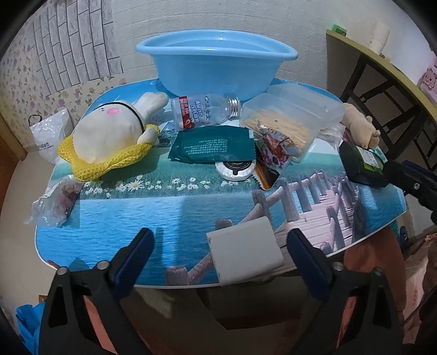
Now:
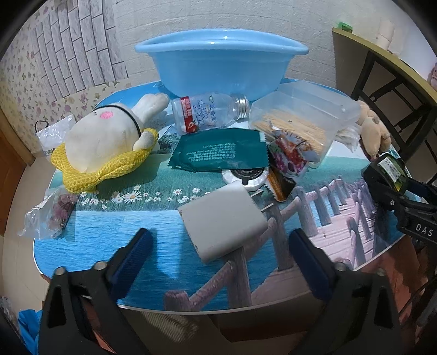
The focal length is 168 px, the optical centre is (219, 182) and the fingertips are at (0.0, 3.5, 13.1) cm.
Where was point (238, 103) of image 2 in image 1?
[231, 103]
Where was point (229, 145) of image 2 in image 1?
[222, 141]
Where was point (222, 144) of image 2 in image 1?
[216, 139]
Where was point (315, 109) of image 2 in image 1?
[301, 109]
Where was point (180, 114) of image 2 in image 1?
[178, 112]
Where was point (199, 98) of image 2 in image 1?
[195, 98]
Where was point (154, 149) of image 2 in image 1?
[155, 143]
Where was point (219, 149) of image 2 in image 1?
[213, 144]
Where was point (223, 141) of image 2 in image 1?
[216, 137]
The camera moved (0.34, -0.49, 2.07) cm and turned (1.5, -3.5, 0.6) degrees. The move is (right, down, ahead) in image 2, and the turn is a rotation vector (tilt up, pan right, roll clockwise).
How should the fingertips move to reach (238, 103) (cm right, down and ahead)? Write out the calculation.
Match in image 1: (231, 103)
Lens distortion: small
Without the rotation = (231, 103) rotated by (-1.5, 3.5, -0.6) degrees = (240, 108)
Shift in y = 108 − 103 = 5 px, too small to triangulate
Depth by eye ≈ 16.0 cm
Right of the camera ≈ 2.0 cm
Down from the camera ≈ -8.2 cm
From the fingertips = (right, down, depth) − fingertips = (2.0, -8.2, 16.0) − (0.0, 3.5, 13.1) = (2.0, -11.7, 2.9) cm
Would the fingertips close on that exact spot? no
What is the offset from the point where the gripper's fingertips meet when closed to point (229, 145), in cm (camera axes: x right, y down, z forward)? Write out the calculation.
Match in image 1: (222, 141)
Lens distortion: small
Without the rotation = (222, 141) rotated by (-1.5, 3.5, -0.6) degrees = (232, 145)
Shift in x = 232 − 229 = 3 px, too small to triangulate
Depth by eye ≈ 13.7 cm
Right of the camera = (x − centre x) × depth ÷ focal length = (229 − 219) × 13.7 ÷ 168 = 0.8 cm
Down from the camera = (y − centre y) × depth ÷ focal length = (145 − 182) × 13.7 ÷ 168 = -3.0 cm
From the fingertips = (right, down, depth) − fingertips = (0.8, -3.0, 13.7) − (0.0, 3.5, 13.1) = (0.8, -6.5, 0.6) cm
Would the fingertips close on that exact spot? no
